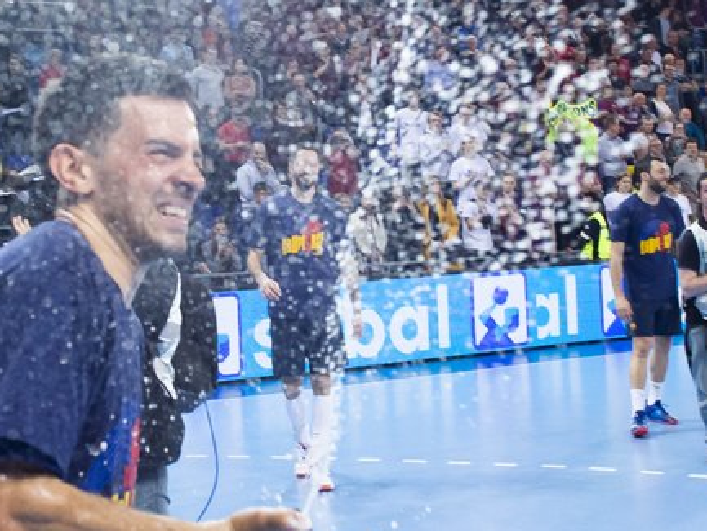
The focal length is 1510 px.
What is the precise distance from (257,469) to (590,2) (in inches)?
730

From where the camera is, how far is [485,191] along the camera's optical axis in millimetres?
17506

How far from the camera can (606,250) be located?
1819cm

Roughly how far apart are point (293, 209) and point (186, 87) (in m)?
6.42

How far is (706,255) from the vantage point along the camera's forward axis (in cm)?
879

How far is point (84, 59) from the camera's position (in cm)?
227

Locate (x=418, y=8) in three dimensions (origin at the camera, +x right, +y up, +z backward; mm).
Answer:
(1080, 4240, -24898)

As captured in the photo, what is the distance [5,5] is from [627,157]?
7956 mm

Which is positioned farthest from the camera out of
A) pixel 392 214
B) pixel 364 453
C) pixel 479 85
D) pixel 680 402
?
pixel 479 85

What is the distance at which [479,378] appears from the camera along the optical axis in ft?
47.7

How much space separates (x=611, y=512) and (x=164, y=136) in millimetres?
5973

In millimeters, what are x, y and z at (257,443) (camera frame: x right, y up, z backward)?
(-686, -1266, -10768)

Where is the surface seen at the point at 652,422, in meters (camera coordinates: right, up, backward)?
(2.15, -1.13, -10.88)

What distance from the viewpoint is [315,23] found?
21096mm

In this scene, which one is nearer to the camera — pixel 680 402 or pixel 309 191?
pixel 309 191

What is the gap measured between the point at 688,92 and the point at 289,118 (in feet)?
21.0

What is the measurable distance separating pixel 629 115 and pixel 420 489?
471 inches

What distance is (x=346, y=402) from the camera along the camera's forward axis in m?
12.8

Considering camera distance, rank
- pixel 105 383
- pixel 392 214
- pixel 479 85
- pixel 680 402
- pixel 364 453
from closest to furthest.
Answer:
1. pixel 105 383
2. pixel 364 453
3. pixel 680 402
4. pixel 392 214
5. pixel 479 85

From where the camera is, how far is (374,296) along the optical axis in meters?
15.6

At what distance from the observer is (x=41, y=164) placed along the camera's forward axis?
2310mm

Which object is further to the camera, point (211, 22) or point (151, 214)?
point (211, 22)

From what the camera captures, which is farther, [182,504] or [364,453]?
[364,453]
